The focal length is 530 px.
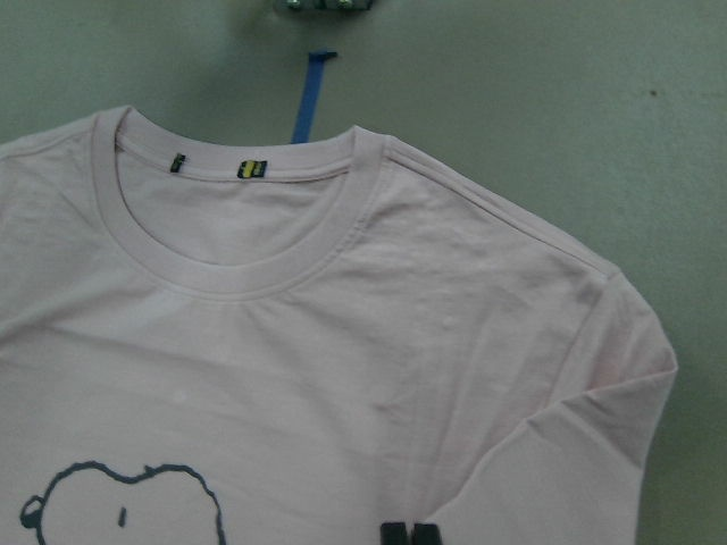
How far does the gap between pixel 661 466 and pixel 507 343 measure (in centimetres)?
8.0

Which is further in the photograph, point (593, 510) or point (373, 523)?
point (373, 523)

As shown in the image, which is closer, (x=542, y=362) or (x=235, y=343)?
(x=542, y=362)

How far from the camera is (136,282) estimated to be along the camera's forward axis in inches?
11.79

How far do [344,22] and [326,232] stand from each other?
13.6 centimetres

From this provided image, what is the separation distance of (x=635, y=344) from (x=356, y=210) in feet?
0.493

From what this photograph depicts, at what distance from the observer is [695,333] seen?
234mm

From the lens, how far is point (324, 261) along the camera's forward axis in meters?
0.279

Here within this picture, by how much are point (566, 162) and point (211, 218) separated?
195 mm

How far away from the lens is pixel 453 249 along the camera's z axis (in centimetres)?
26.7

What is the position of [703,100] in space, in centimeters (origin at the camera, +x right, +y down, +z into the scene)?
(17.1, -8.6, 26.3)

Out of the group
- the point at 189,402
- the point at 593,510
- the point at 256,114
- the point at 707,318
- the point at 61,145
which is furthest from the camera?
the point at 61,145

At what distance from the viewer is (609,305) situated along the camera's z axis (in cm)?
24.0

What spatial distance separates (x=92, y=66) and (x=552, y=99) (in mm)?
299

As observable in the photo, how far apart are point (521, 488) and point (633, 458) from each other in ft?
0.157

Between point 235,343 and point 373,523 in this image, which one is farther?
point 235,343

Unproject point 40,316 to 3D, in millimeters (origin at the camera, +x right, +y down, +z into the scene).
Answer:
(-190, 27, 306)

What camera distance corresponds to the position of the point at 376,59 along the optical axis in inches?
12.17

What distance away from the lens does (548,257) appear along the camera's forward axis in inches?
10.00

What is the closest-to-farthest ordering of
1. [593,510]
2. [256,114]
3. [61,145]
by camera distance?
[593,510]
[256,114]
[61,145]

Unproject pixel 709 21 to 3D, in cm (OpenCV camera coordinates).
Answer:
(18.1, -13.2, 27.5)

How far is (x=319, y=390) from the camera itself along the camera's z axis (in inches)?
10.24

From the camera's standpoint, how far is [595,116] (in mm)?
273
